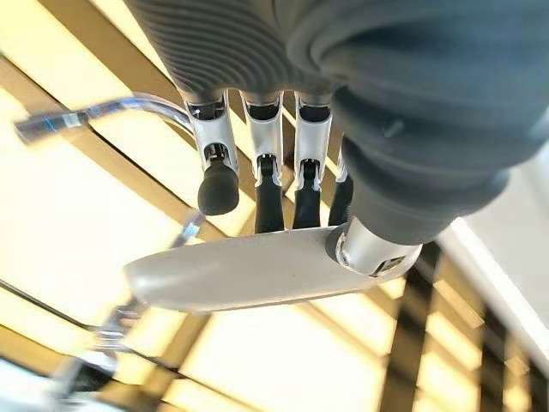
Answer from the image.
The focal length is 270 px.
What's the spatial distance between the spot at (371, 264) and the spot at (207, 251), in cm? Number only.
6.8
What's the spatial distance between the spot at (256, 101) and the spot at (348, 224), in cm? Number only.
7.3
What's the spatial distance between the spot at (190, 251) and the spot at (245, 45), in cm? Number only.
8.5
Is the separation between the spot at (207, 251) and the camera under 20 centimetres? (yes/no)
yes
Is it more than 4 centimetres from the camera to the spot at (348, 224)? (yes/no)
yes
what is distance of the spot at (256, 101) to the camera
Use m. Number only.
0.125
